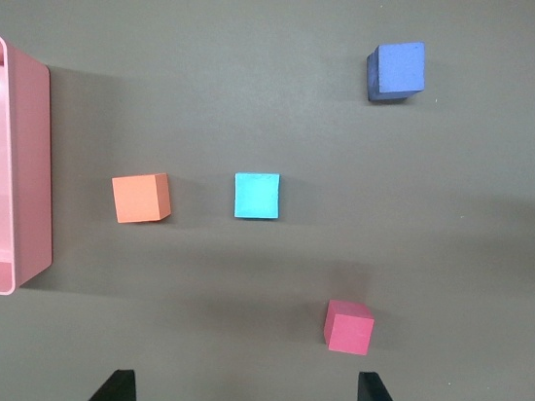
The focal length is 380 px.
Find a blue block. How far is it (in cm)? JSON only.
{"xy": [396, 67], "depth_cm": 48.3}
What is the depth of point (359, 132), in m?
0.56
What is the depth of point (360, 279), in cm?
60.2
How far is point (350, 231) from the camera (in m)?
0.59
